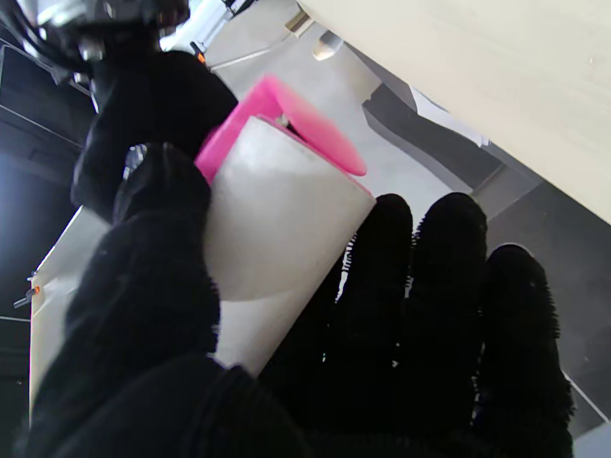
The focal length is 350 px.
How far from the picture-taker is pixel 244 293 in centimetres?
9.7

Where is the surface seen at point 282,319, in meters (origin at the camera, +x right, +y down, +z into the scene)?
(-0.007, 0.026, 0.101)

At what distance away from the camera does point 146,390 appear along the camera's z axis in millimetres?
54

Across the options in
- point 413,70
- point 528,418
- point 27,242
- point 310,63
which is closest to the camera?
point 528,418

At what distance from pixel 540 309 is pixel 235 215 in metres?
0.09

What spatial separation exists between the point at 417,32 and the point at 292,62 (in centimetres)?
51.6

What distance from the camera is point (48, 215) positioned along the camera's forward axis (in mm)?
3541

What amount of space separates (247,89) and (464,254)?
0.89m

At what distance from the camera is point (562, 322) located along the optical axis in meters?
0.41

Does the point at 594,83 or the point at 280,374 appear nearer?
the point at 280,374

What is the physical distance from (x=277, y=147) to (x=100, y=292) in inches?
2.04

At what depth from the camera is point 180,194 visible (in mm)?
85

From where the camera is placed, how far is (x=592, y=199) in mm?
349

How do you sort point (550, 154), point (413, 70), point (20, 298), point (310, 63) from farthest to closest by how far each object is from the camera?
1. point (20, 298)
2. point (310, 63)
3. point (413, 70)
4. point (550, 154)

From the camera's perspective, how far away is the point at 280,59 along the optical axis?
87.5 cm

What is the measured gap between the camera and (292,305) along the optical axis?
10.0 centimetres

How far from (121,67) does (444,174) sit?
1.755 feet

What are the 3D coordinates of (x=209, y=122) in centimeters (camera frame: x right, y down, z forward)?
(-4.8, -5.3, 17.9)

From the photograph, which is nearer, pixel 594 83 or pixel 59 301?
pixel 594 83

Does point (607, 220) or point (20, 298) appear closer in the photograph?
point (607, 220)

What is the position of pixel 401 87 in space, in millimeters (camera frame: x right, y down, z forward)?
(198, -291, 710)

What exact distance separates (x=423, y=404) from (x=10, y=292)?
3.45 m

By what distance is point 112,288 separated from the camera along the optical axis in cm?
6.4
